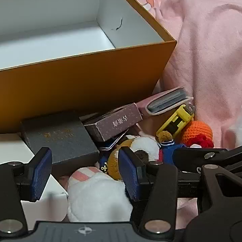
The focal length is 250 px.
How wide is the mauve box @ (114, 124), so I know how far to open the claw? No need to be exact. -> 3 centimeters
